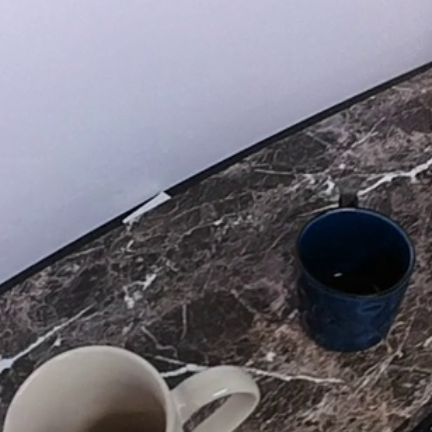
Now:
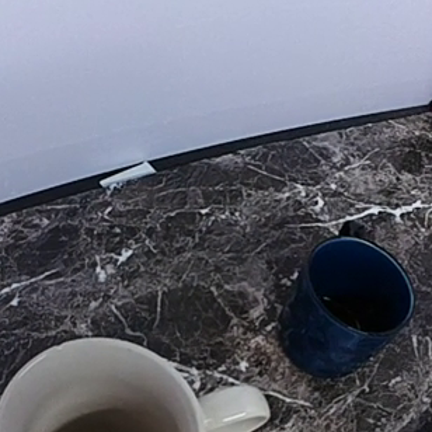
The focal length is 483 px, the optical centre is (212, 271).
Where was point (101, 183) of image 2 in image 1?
[123, 221]
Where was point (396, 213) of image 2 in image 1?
[411, 175]
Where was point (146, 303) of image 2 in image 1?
[173, 318]
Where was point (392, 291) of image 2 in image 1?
[395, 249]
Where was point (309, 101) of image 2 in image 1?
[304, 92]
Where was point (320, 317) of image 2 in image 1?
[317, 292]
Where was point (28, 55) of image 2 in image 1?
[17, 128]
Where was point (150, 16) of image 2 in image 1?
[113, 62]
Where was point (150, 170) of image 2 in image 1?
[166, 198]
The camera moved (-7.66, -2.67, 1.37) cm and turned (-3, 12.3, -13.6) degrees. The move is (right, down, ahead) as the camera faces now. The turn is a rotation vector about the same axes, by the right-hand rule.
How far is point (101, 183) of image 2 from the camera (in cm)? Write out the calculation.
Match in image 1: (123, 221)
Lens distortion: small
Without the rotation = (123, 221) rotated by (3, -12.3, 13.6) degrees = (28, 158)
Shift in x = 28 - 101 = -73 px
Pixels from centre = 28 - 212 = -184 px
Depth = (focal length * move right - pixels from centre * move ahead) / shift = (483 * (-7.66) - (-184) * 1.37) / (-73) = (-3699.78 - (-252.08)) / (-73) = -3447.7 / (-73) = 47.2 cm
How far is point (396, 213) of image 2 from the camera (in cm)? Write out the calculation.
Match in image 1: (411, 175)
Lens distortion: too large to triangulate
Depth by eye: about 52.4 cm
